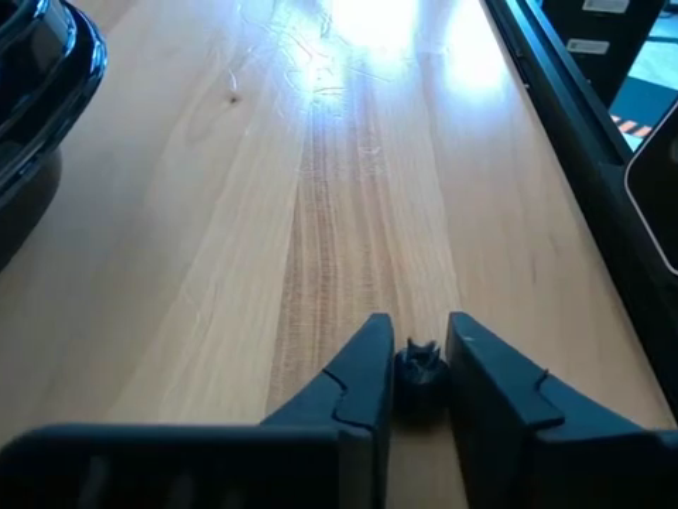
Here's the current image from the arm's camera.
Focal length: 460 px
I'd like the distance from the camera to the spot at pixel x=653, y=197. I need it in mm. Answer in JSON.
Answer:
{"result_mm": 113}
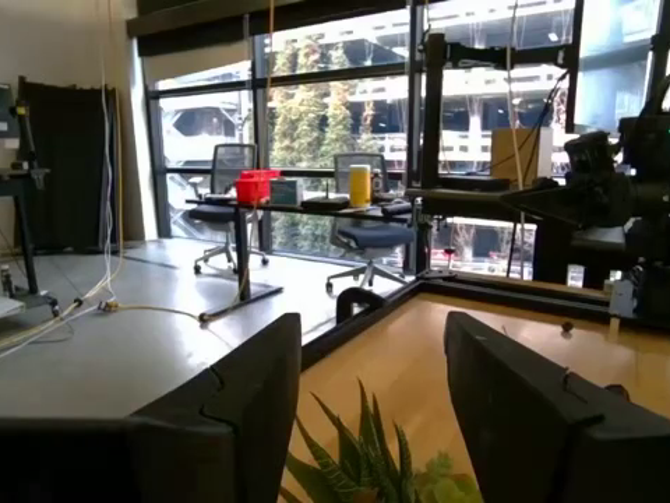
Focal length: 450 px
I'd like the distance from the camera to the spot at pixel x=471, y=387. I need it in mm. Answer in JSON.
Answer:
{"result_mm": 87}
